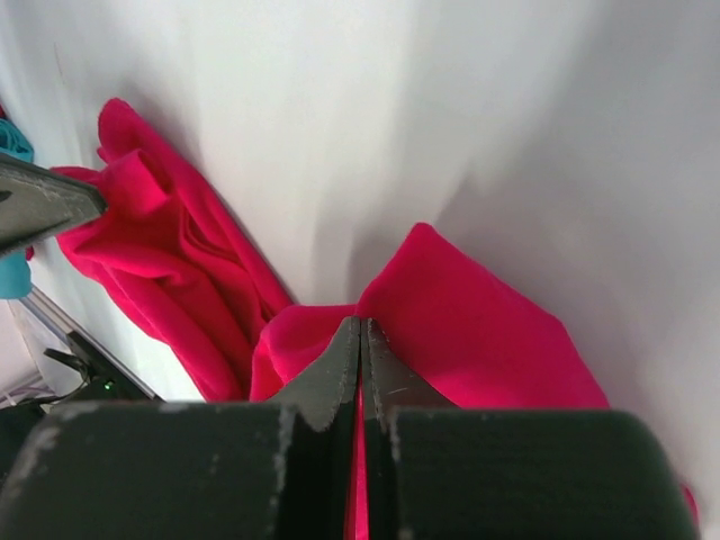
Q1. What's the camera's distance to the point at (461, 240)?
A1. 17.4 cm.

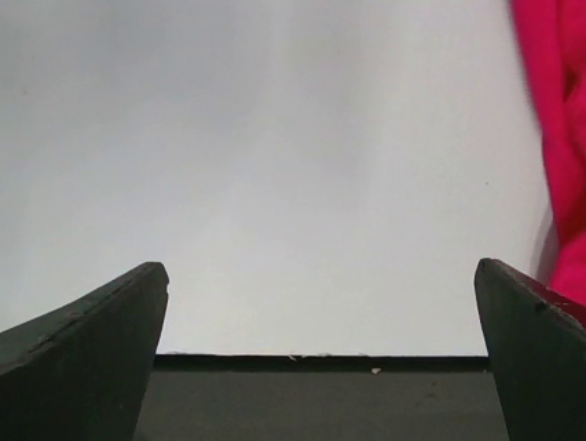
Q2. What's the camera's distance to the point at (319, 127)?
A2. 25.1 cm.

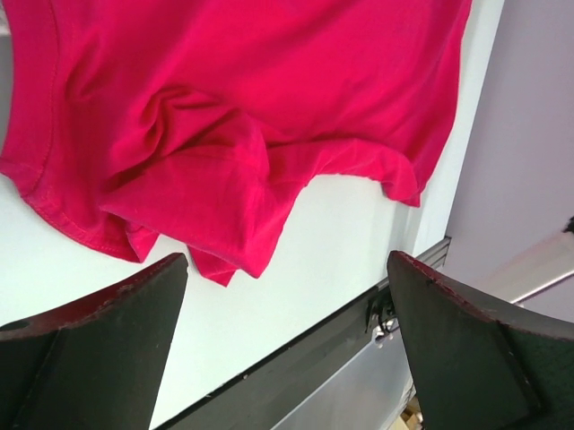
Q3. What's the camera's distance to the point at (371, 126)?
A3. 43.2 cm.

